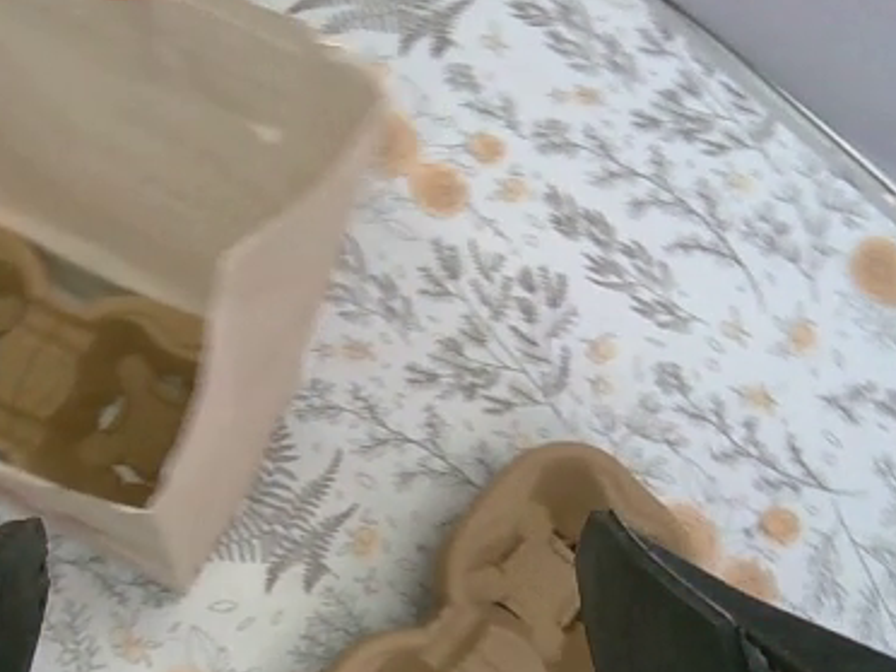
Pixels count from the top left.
How far in the gripper's pointing direction does the cardboard carrier @ (x=56, y=266) lie beyond the fingertips? Measure in cm. Number only.
25.3
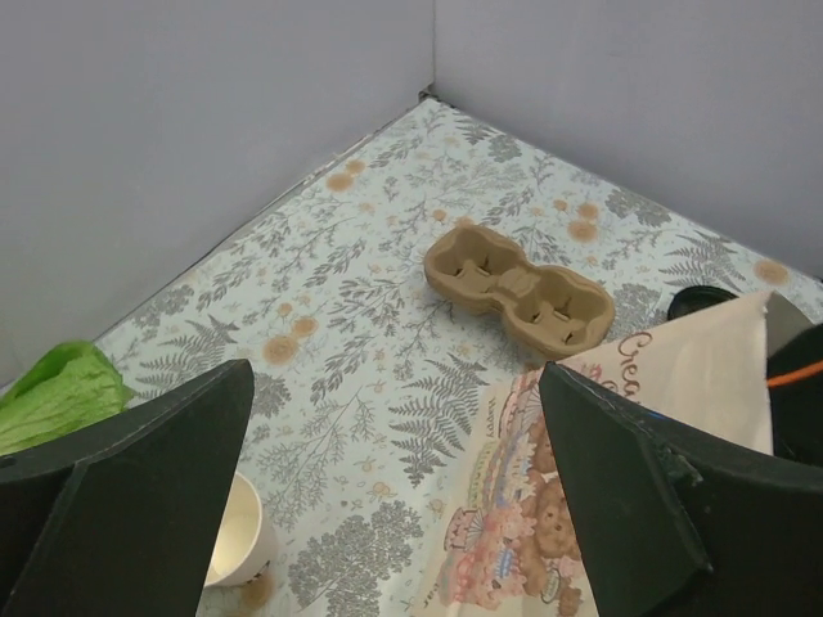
How far in the gripper's pointing direction does the lidless white cup @ (x=255, y=553) lie beyond the fingertips? Measure in cm. Number only.
2.2
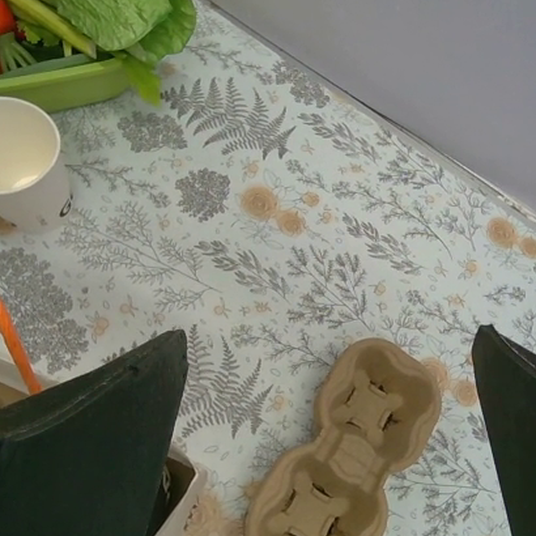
How far in the gripper's pointing direction does the moulded pulp holder @ (x=315, y=524) lie beyond the fingertips? Measure in cm. Number only.
3.9
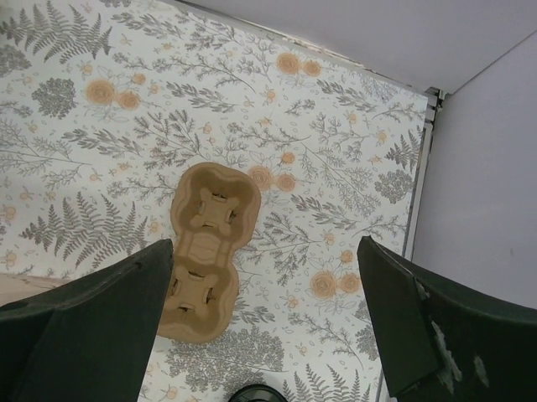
How far in the gripper's pointing direction does the moulded pulp holder @ (x=216, y=201) lie beyond the fingertips? Measure in cm. Number only.
21.2
